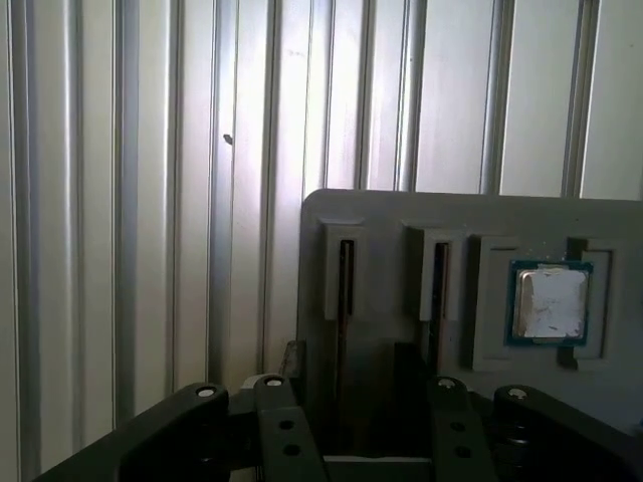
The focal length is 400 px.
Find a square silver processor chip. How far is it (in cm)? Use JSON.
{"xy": [550, 308], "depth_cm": 16.5}
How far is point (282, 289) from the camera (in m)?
0.178
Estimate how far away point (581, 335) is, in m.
0.169
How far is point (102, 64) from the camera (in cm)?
16.4
